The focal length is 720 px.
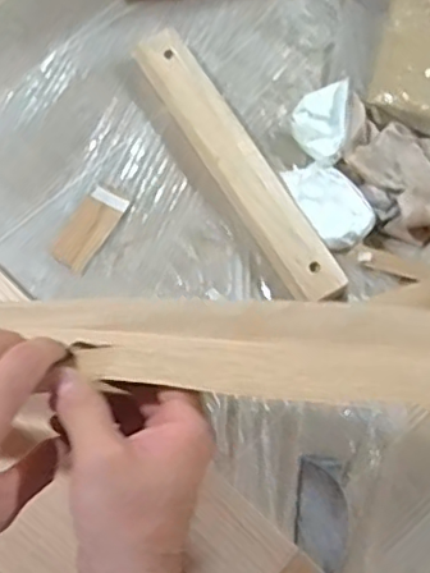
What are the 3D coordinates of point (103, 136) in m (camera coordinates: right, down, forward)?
(-0.105, -0.137, 0.685)

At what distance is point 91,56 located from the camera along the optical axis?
2.346ft

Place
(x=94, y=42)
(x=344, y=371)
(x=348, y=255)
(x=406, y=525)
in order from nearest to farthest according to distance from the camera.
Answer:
(x=344, y=371), (x=406, y=525), (x=348, y=255), (x=94, y=42)

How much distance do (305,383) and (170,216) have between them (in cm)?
33.2

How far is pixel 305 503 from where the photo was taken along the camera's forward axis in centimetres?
56.7

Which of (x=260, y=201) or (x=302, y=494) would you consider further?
(x=260, y=201)

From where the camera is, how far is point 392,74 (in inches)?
26.56

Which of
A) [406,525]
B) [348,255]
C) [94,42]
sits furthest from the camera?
[94,42]

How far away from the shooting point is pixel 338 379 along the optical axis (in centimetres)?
36.0

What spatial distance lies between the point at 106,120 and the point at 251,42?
0.534 ft

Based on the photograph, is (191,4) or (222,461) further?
(191,4)

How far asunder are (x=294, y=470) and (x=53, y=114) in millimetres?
394

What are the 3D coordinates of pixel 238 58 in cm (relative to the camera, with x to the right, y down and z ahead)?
(2.1, -21.5, 72.8)

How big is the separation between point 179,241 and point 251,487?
0.228 meters

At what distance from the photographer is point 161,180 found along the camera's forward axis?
67.3 centimetres

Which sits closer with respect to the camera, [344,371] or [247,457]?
[344,371]

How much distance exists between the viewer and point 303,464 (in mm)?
579

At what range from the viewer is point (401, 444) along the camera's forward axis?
23.30 inches

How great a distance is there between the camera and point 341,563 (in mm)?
550

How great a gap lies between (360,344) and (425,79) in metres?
0.372

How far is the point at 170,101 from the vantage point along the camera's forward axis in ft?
2.251

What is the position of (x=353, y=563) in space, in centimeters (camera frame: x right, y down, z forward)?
(10.9, 21.8, 55.2)

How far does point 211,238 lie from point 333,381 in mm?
314
